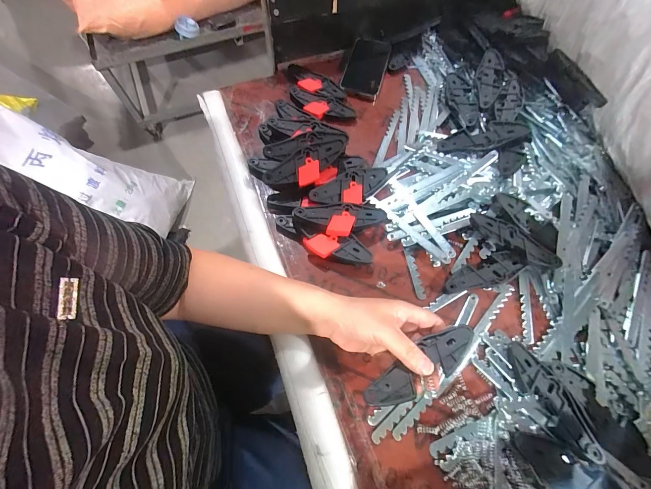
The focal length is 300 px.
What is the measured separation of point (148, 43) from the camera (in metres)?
1.096

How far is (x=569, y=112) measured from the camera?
0.503m

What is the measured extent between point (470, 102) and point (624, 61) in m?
0.205

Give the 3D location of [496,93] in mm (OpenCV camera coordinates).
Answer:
(285, -251, 494)

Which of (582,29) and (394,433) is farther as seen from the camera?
(582,29)

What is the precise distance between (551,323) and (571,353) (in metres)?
0.040

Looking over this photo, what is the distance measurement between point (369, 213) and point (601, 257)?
0.330 m

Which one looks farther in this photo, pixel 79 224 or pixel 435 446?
pixel 435 446

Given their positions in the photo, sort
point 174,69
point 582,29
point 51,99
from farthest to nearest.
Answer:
1. point 174,69
2. point 51,99
3. point 582,29

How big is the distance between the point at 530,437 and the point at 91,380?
0.409m

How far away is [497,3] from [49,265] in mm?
784

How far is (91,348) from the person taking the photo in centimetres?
20.5

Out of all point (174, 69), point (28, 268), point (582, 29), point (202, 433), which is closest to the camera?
point (28, 268)

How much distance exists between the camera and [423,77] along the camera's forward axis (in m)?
0.572

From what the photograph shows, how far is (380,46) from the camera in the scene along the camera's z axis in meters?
0.576

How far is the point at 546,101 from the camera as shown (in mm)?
501

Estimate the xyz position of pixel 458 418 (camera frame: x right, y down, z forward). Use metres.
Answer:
(0.152, 0.200, 0.340)

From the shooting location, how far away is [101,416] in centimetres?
19.7

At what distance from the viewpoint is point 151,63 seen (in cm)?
156.6

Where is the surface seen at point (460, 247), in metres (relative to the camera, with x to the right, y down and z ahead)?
(0.194, 0.005, 0.426)

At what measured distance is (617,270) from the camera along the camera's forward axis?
1.336 feet

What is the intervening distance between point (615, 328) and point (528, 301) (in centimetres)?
10.7

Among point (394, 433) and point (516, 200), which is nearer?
point (394, 433)
